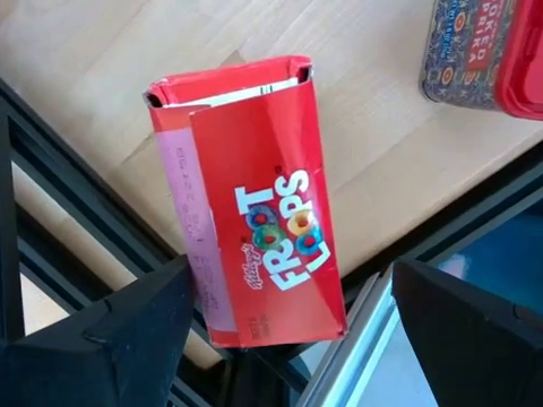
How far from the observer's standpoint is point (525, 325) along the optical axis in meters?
0.066

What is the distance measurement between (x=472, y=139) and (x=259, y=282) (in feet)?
0.549

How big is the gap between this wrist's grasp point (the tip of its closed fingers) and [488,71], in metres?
0.100

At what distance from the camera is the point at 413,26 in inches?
7.26

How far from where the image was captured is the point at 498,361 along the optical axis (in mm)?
66

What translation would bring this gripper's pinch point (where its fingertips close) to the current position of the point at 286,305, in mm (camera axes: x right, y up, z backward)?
(-3, -6, 14)

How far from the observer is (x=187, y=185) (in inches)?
3.42

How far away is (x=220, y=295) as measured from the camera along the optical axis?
96mm

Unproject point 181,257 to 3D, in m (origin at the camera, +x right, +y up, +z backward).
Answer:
(-0.025, -0.015, -0.100)

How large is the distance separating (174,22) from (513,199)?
209mm

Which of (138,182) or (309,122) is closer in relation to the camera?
(309,122)

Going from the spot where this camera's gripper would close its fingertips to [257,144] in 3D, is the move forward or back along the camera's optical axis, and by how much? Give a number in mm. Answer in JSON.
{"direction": "back", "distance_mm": 28}

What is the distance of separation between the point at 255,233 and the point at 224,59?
134 millimetres

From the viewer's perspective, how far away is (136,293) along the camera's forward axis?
0.251 ft

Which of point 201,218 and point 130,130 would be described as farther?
point 130,130

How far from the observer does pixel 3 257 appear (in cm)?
13.2

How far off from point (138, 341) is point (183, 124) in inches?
1.82

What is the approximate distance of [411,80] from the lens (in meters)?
0.193

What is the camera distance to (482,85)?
13.6 cm

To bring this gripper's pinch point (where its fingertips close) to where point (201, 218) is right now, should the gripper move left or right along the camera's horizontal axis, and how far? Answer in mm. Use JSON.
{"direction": "left", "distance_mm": 24}

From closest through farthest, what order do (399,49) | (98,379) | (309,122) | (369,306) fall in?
(98,379) → (309,122) → (399,49) → (369,306)

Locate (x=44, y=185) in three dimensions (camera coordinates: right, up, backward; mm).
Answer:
(-125, 10, -196)

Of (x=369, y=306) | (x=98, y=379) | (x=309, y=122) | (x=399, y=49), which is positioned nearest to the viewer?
(x=98, y=379)

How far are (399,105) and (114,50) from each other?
155mm

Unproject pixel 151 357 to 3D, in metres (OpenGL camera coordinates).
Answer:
(-0.024, -0.031, -0.073)

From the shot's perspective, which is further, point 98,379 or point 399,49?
point 399,49
